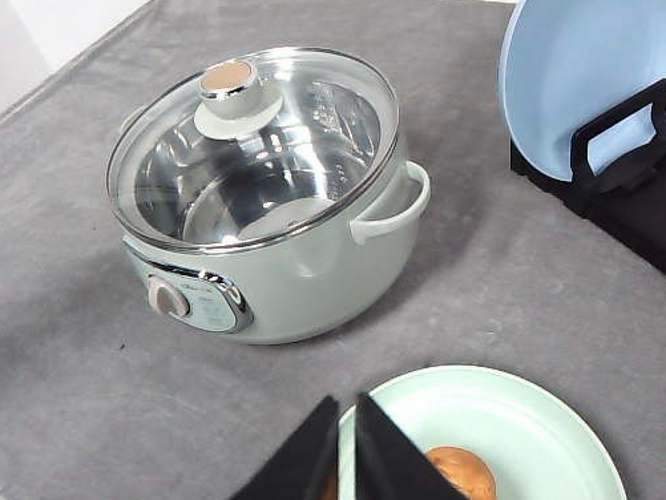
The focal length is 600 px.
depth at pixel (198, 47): 90 centimeters
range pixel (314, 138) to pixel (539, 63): 21 centimeters
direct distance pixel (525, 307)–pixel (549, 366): 6 centimeters
